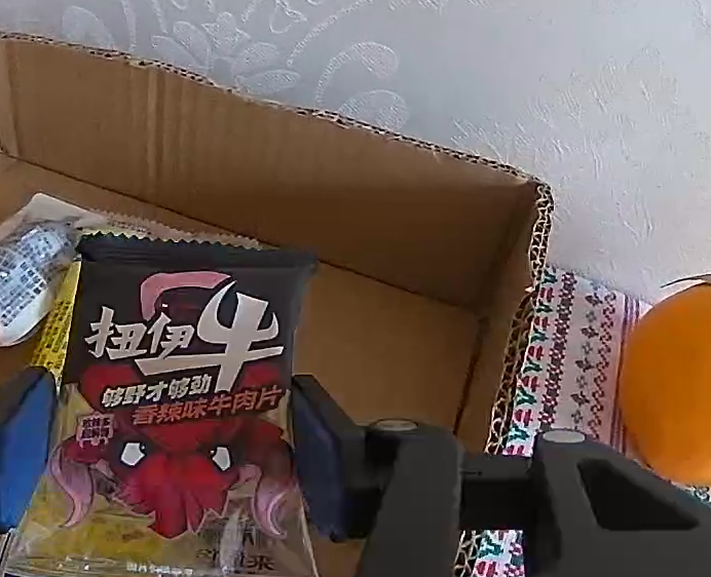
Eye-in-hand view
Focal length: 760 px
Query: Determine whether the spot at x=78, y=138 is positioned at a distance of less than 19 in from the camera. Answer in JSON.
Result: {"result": true}
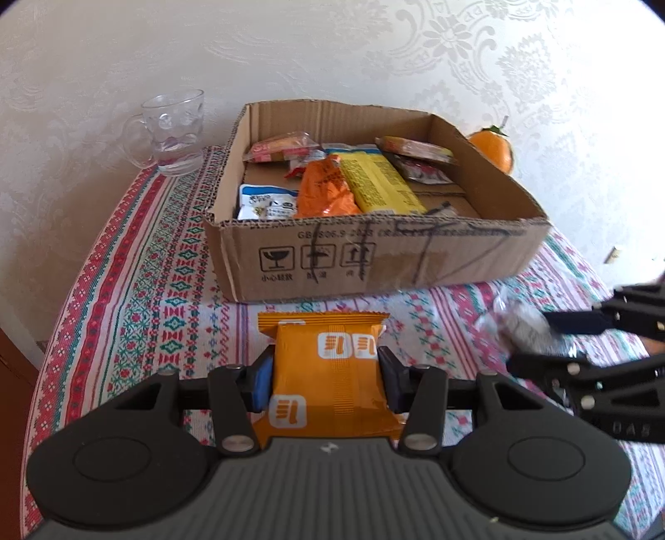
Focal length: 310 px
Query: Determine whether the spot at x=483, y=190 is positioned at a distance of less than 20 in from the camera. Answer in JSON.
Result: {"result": true}
